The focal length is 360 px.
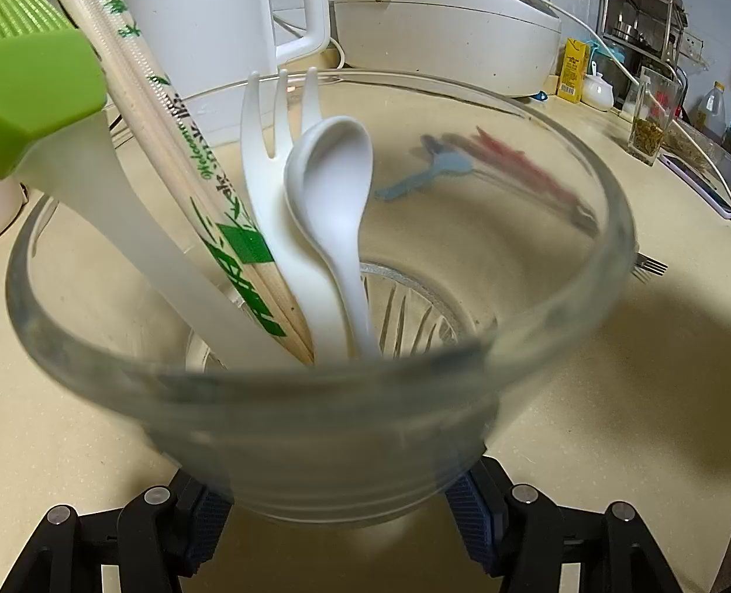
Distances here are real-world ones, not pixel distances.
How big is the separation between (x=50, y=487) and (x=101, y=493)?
0.033 metres

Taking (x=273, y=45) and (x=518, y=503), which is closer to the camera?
(x=518, y=503)

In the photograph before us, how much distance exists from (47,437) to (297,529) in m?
0.129

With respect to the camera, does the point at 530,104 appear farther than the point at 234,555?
Yes

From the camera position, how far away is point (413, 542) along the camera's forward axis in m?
0.097

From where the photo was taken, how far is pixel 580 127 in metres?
0.418

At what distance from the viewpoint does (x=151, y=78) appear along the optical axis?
0.049 m

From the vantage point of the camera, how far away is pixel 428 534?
0.098 m

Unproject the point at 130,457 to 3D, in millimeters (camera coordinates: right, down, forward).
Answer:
(-94, 63, 111)

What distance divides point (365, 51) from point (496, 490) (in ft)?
1.804

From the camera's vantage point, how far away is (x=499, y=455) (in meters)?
0.118

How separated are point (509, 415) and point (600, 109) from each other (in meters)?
0.741

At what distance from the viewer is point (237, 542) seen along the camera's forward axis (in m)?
0.093

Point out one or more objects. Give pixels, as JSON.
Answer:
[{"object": "white spoon", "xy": [331, 181]}, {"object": "green silicone brush", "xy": [0, 93]}, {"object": "white fork", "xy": [271, 189]}, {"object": "clear glass cup", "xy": [569, 309]}]

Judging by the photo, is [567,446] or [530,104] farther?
[530,104]

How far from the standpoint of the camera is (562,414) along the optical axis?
12.9 cm

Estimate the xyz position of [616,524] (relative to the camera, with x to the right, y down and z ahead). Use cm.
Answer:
(5.8, 4.8, 5.3)

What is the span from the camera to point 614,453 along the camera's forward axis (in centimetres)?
11.5
